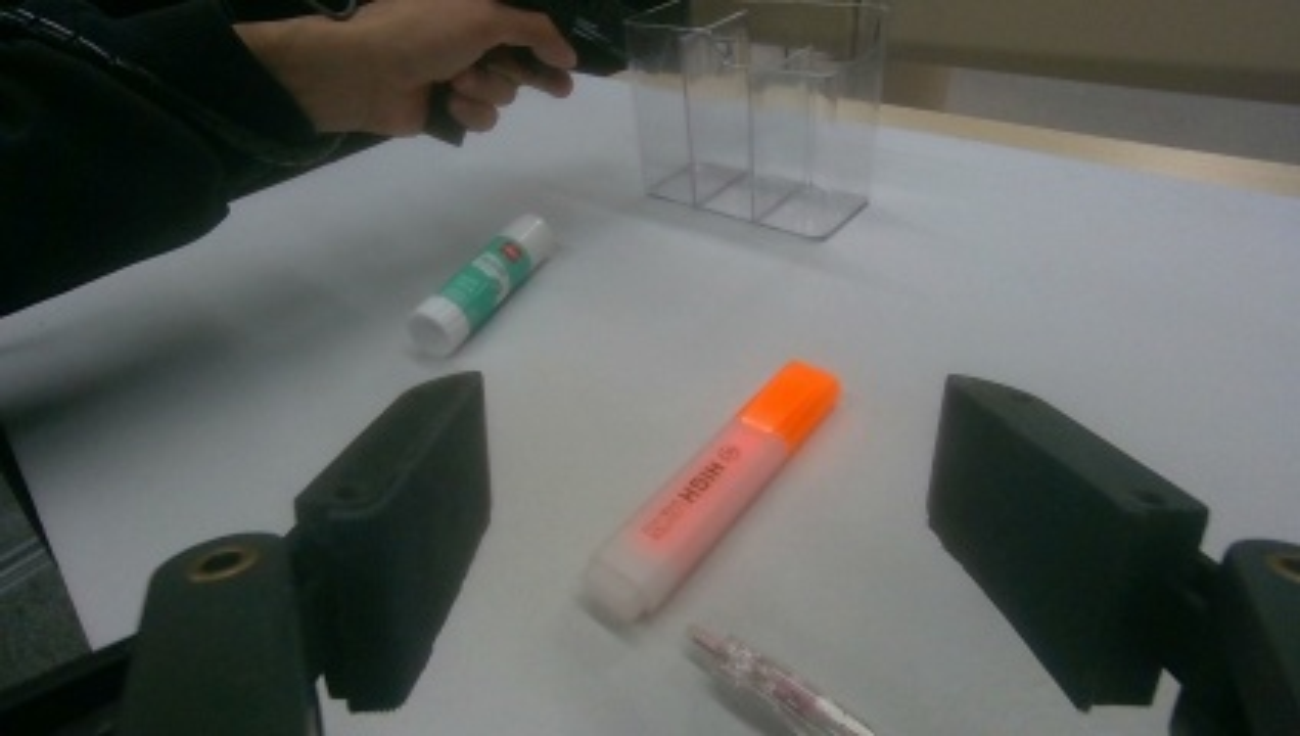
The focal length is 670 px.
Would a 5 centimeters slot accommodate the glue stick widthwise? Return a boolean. True
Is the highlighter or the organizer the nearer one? highlighter
